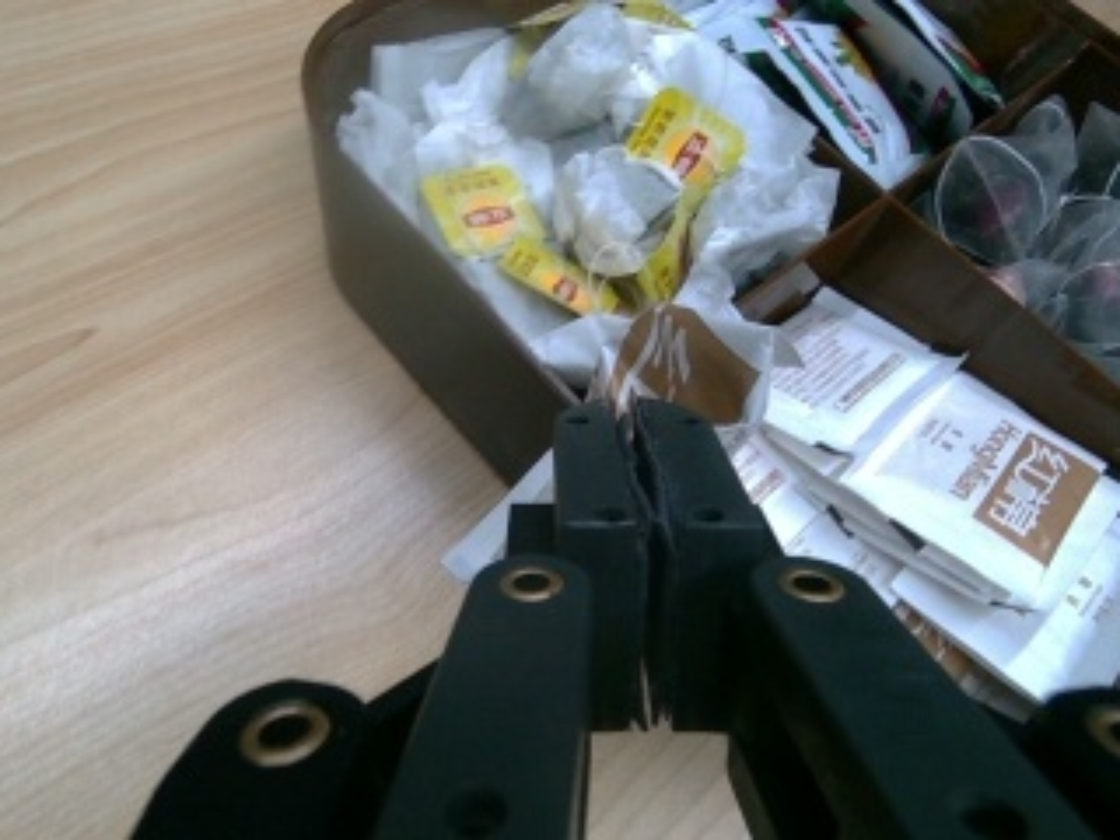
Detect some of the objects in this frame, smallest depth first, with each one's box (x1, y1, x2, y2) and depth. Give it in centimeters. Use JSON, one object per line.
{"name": "white wrapped tea bag", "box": [553, 147, 679, 276], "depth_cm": 18.9}
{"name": "yellow tea bag tag", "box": [634, 189, 704, 304], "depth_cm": 19.8}
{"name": "yellow tea bag tag", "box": [497, 238, 620, 315], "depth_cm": 20.0}
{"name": "white wrapped tea bag", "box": [690, 158, 840, 290], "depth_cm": 20.2}
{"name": "white wrapped tea bag", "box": [336, 91, 420, 220], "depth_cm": 20.3}
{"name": "yellow tea bag tag", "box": [420, 164, 546, 259], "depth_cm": 20.9}
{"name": "white wrapped tea bag", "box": [504, 4, 637, 140], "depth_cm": 20.9}
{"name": "white tea packet", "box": [763, 287, 962, 452], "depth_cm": 21.6}
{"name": "yellow tea bag tag", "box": [626, 88, 746, 192], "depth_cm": 22.4}
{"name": "white wrapped tea bag", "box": [416, 35, 514, 126], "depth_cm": 22.8}

